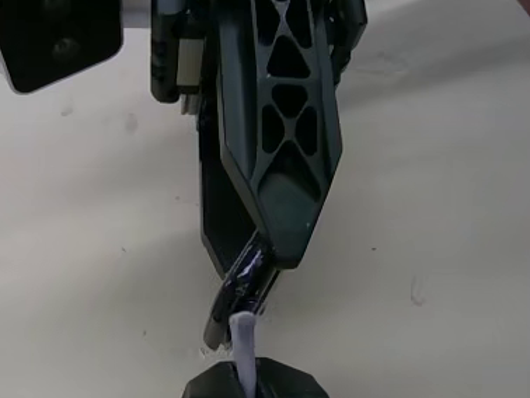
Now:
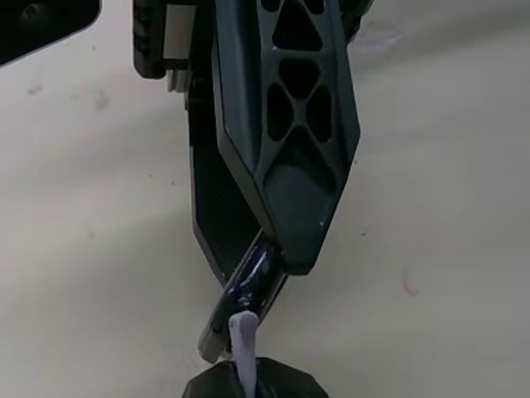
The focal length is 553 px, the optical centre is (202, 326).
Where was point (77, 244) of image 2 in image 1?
[106, 259]
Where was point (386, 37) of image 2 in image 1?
[392, 65]
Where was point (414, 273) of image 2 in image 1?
[415, 285]
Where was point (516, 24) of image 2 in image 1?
[514, 53]
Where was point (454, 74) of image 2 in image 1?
[456, 101]
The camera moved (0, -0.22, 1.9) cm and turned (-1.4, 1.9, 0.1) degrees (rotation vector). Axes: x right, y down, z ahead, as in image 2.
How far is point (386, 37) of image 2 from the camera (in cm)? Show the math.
In image 1: (392, 65)
Lens distortion: too large to triangulate
Depth by eye: about 25.9 cm
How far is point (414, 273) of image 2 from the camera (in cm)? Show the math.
In image 1: (415, 285)
Lens distortion: small
Without the rotation = (415, 285) rotated by (1.4, -1.9, -0.1) degrees = (395, 272)
Shift in x = 395 - 414 = -19 px
Pixels from centre = 395 - 202 = 193 px
Depth = (focal length * move right - pixels from centre * move ahead) / shift = (553 * 0 - 193 * 1.9) / (-19) = (0 - 366.7) / (-19) = -366.7 / (-19) = 19.3 cm
